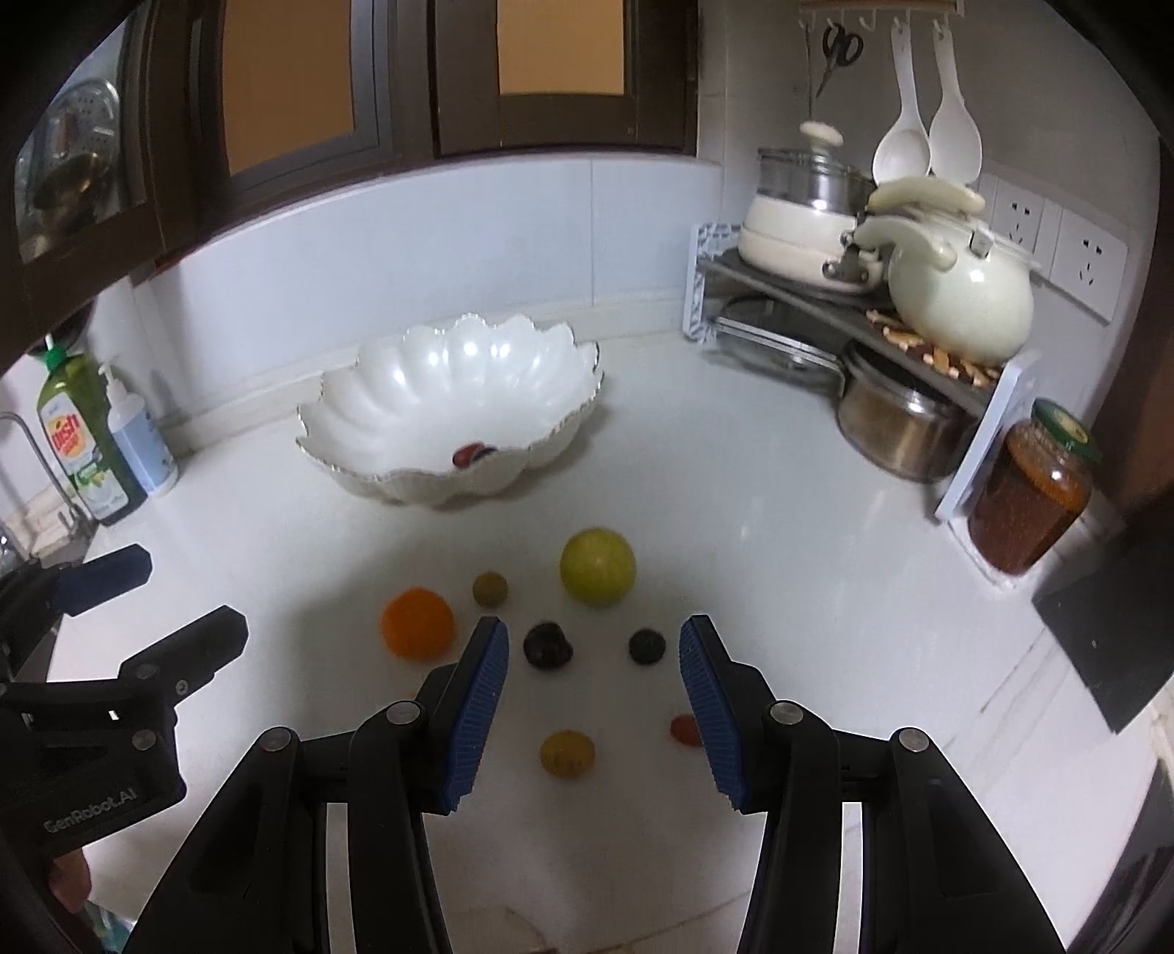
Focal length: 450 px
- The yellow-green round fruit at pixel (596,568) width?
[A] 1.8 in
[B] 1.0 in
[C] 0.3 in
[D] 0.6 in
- [A]
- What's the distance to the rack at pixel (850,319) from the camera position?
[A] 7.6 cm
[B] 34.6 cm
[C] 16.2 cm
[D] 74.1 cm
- [B]
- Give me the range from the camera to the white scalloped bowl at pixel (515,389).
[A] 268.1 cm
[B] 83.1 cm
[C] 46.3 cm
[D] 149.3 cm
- [C]
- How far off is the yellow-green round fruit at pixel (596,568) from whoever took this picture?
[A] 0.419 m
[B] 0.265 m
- [B]
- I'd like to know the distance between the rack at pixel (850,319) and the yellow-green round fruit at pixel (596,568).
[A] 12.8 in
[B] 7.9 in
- [A]
